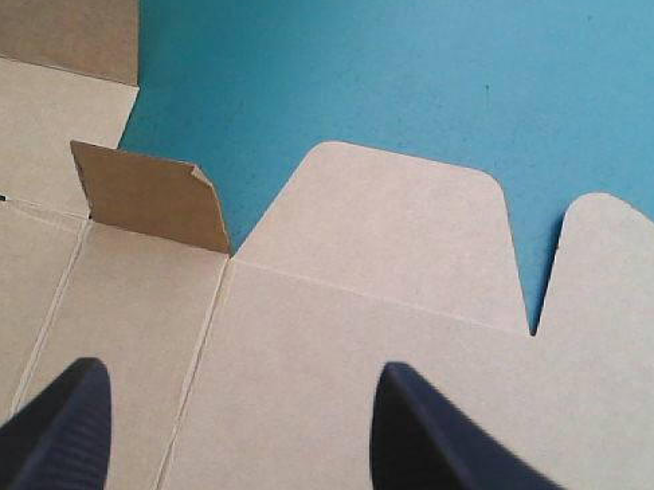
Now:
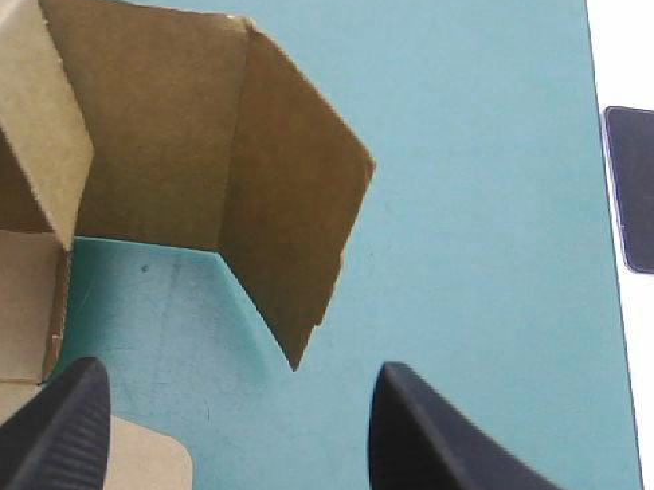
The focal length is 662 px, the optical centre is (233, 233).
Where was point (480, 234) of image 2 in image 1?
out of view
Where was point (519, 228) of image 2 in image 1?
out of view
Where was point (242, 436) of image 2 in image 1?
out of view
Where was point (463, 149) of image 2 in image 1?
out of view
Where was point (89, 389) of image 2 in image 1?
on the gripper
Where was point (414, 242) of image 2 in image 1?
out of view
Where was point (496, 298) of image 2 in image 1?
out of view
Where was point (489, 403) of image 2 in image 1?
out of view
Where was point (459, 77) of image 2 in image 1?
out of view
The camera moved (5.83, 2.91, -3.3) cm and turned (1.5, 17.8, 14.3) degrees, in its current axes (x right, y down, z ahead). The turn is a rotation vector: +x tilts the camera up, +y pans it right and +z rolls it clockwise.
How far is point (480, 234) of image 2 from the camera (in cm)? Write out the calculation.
Match in image 1: out of view, so can't triangulate
Depth ≈ 48.4 cm
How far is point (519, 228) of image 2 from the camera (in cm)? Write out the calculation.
Match in image 1: out of view, so can't triangulate
Depth ≈ 48.9 cm
